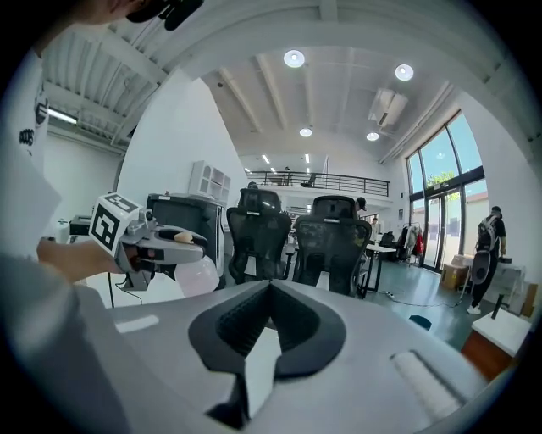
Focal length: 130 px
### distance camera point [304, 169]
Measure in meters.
5.73m.

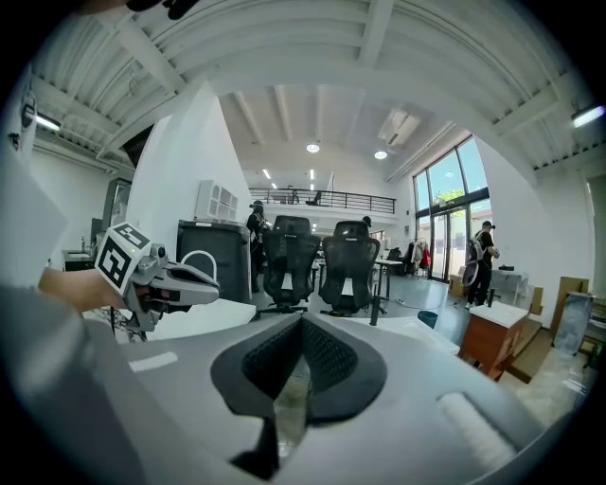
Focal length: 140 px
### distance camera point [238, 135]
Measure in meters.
5.15m.

